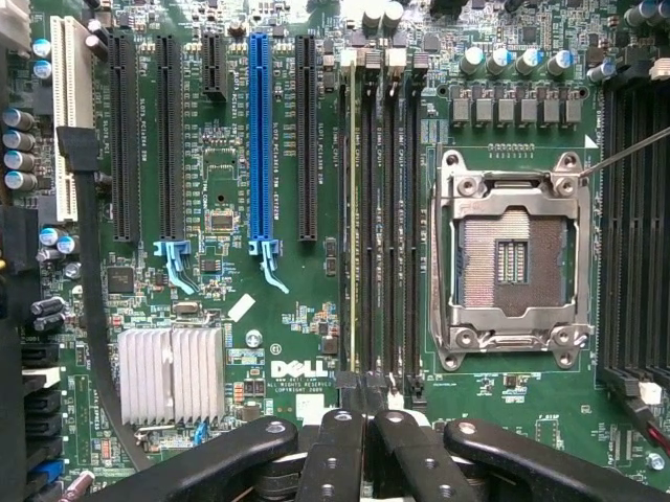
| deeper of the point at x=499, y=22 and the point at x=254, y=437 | The point at x=499, y=22 |
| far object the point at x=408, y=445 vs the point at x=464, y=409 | The point at x=464, y=409 |
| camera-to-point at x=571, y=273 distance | 19.5 centimeters |
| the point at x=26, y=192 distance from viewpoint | 18.6 centimeters |
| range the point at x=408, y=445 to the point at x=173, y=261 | 12.9 centimeters |
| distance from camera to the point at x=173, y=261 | 18.0 centimeters |
